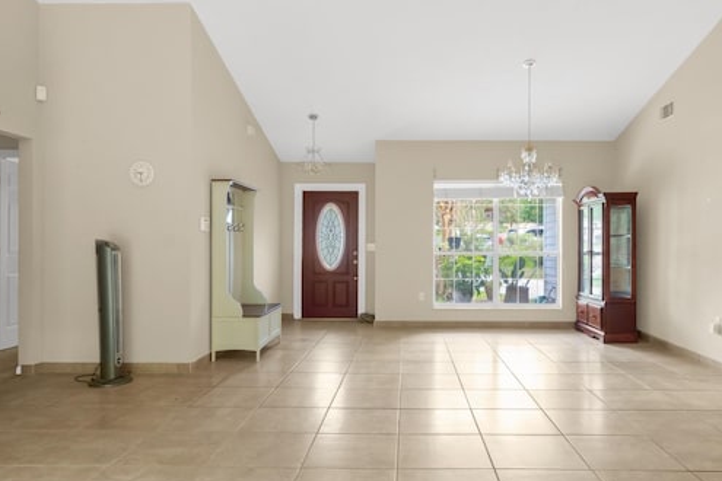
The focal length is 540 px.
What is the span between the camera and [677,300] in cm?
578

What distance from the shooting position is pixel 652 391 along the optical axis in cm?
439

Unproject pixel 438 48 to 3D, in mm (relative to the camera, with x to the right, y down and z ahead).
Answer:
(807, -1995, 5468)

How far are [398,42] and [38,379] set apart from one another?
4.63m

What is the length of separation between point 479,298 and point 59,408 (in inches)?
213

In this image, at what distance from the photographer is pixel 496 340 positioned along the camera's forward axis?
6732 millimetres

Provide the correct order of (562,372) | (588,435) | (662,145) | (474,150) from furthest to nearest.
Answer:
(474,150)
(662,145)
(562,372)
(588,435)

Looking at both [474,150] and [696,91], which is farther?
[474,150]

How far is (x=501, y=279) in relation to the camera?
25.8 ft

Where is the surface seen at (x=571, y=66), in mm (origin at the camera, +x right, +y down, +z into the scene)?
(2287, -1896, 5634)

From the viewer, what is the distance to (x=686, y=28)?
491 centimetres

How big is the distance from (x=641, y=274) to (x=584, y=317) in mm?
969

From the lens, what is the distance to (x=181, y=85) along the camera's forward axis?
507cm

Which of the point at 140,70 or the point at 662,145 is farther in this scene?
the point at 662,145

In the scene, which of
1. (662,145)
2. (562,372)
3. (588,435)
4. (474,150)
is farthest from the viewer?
(474,150)

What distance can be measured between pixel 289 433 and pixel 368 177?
5.48m

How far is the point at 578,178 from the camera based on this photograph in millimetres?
7516

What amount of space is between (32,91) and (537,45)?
4.85 metres

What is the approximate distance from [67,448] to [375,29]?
167 inches

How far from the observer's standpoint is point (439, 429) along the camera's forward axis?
3.59m

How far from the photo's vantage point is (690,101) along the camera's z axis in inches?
211

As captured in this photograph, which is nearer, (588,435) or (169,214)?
(588,435)

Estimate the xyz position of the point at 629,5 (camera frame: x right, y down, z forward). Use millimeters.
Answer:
(2438, -2139, 4646)
